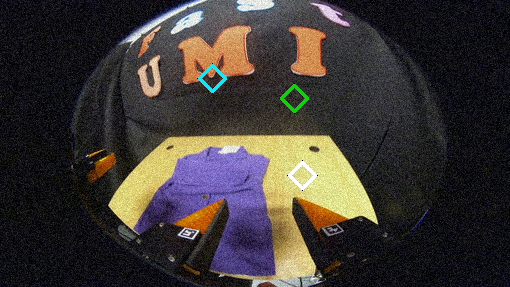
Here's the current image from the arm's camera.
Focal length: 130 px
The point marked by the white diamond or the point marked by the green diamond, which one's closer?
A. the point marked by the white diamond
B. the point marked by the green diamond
A
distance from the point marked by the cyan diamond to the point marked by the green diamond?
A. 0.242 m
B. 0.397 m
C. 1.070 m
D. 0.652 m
B
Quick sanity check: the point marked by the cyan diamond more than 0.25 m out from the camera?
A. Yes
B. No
A
